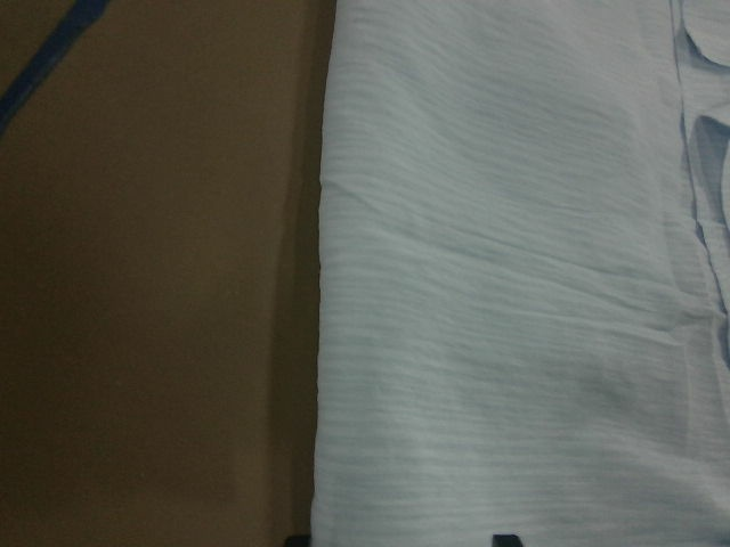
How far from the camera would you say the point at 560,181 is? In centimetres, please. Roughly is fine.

25cm

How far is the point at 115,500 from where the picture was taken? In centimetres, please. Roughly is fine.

17cm

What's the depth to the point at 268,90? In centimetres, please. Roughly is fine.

22cm

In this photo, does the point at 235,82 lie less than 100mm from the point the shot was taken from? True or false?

false

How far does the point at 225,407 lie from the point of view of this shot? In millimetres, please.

184mm

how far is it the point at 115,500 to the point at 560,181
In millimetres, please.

221mm

